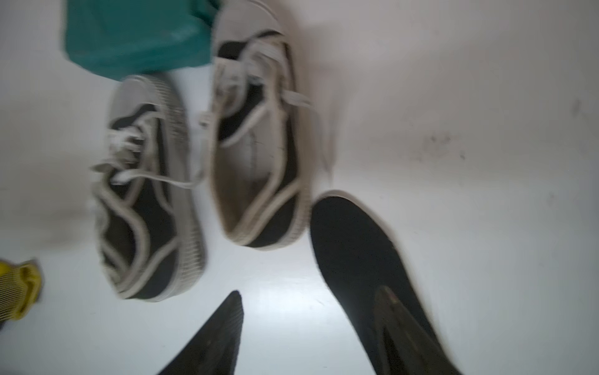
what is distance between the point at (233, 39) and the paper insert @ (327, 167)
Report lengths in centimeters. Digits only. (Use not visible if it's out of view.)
not visible
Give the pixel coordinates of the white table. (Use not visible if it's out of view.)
(486, 227)
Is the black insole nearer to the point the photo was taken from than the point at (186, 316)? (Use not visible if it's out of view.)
yes
